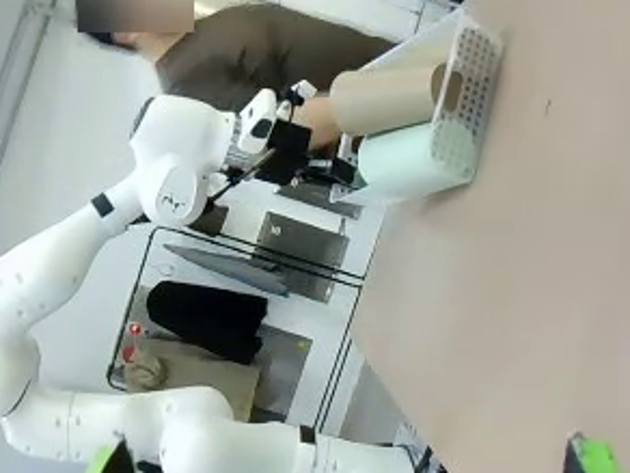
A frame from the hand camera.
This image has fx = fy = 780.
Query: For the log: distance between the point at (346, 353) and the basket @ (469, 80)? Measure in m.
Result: 3.62
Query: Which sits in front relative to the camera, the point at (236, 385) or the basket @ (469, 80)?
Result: basket @ (469, 80)
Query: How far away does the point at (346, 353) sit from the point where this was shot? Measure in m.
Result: 4.42
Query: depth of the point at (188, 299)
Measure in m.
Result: 4.10
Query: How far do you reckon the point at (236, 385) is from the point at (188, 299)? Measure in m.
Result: 0.54
